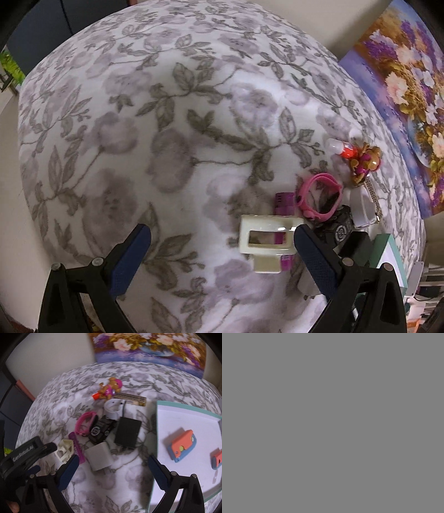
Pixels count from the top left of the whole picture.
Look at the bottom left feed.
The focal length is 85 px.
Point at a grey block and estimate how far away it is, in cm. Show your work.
Position in the image: (99, 457)
Edges: (94, 445), (104, 468)
Size in pixels = √((104 - 94)² + (468 - 445)²) = 25 px
Actual size ≈ 4.2 cm
Distance from the camera = focal length × actual size / size in pixels = 85 × 4.2 / 25 = 14.3 cm
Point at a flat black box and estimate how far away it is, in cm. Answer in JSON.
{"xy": [127, 434], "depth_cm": 14.5}
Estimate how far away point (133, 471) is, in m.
0.142
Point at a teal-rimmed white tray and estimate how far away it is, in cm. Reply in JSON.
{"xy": [180, 430], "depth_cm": 14.5}
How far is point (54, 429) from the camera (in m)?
0.228
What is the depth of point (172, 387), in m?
0.197
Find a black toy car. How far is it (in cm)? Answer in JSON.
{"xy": [99, 430], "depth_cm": 16.0}
